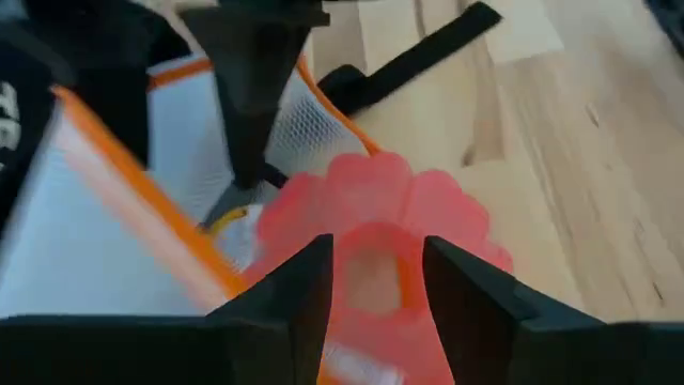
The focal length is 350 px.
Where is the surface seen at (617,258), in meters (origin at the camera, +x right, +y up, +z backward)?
(0.144, -0.033, -0.182)

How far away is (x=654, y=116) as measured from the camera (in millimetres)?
207

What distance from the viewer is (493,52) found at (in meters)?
0.26

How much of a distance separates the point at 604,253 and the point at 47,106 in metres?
0.44

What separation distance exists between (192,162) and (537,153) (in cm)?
21.4

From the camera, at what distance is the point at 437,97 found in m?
0.26

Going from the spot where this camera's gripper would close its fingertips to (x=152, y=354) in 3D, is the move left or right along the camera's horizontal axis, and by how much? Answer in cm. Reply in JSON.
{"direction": "left", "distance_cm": 3.0}

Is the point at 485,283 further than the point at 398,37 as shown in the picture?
No

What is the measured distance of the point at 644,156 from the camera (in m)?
0.20

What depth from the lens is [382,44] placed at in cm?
30.2

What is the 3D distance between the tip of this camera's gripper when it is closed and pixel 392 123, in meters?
0.17

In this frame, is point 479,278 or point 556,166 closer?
point 479,278

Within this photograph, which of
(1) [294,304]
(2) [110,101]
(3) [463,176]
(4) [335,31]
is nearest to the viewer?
(1) [294,304]

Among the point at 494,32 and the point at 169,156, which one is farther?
the point at 494,32

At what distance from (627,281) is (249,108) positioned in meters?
0.20

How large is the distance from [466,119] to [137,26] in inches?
8.05

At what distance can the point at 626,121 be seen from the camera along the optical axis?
21.1cm

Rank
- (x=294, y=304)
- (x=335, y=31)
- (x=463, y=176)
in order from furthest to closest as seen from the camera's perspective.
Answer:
(x=335, y=31)
(x=463, y=176)
(x=294, y=304)

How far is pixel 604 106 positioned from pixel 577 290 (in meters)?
0.12

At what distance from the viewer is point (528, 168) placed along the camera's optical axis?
0.707 feet

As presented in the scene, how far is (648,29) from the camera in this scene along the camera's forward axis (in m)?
0.23

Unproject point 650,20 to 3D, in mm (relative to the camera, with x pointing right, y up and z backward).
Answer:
(211, 121, -237)

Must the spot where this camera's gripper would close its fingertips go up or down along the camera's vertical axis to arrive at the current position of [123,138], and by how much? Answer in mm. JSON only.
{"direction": "up", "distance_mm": 48}

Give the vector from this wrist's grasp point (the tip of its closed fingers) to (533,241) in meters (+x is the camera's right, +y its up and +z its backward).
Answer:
(0.098, -0.007, -0.087)

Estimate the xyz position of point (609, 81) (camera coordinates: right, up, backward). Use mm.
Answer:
(175, 75, -226)

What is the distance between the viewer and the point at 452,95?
25.6 cm

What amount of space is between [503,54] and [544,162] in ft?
0.32
